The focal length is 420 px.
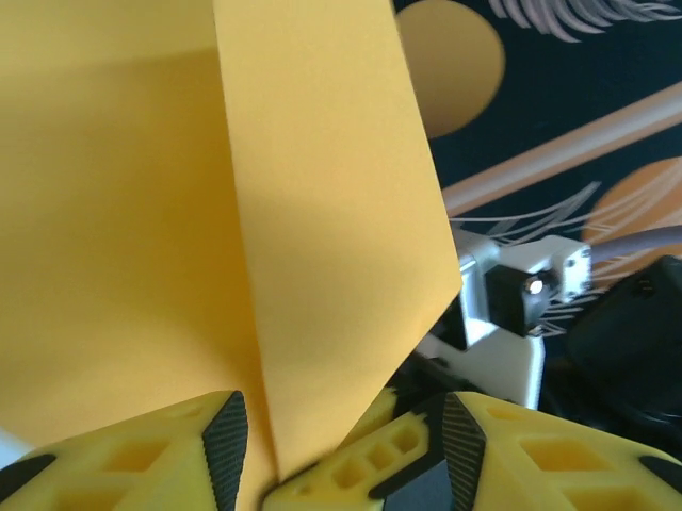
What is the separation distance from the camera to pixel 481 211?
0.61 metres

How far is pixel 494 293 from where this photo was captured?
15.2 cm

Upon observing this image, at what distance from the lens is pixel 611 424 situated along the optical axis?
202 millimetres

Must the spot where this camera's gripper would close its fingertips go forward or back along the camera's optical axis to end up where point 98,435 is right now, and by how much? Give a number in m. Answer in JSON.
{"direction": "back", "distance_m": 0.025}

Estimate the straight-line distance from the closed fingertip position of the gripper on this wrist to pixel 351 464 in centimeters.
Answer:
6.2

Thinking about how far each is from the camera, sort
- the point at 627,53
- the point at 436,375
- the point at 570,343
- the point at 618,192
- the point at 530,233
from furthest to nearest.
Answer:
the point at 530,233 → the point at 618,192 → the point at 627,53 → the point at 570,343 → the point at 436,375

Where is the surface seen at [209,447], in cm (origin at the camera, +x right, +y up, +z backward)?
(-2.2, -3.2, -7.1)

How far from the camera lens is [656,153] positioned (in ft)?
1.65

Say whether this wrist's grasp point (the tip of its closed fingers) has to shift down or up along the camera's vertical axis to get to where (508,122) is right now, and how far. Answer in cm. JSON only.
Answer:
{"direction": "up", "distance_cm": 21.6}

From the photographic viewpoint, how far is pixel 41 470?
0.06m

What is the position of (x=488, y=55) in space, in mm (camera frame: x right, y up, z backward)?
(198, 268, -554)

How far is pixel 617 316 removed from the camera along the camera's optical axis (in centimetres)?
19.3

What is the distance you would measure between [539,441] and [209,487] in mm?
56

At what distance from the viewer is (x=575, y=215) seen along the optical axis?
559mm

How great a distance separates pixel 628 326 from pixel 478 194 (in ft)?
1.44

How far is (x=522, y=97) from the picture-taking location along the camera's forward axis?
21.63 inches

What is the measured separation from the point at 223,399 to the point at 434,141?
0.58 metres

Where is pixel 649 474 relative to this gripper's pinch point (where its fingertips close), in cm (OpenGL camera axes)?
(4.2, 0.4, 3.6)

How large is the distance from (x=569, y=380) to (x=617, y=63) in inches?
18.20

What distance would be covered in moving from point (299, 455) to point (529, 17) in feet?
1.93

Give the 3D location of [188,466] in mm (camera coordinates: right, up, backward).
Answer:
(-22, -31, -62)

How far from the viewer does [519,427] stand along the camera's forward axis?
2.82 inches

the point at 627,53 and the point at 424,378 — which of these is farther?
the point at 627,53

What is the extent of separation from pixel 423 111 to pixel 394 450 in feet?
1.80

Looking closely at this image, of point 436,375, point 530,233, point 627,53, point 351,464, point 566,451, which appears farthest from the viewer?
point 530,233

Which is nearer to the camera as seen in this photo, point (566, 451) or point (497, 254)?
point (566, 451)

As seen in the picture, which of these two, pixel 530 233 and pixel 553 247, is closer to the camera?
pixel 553 247
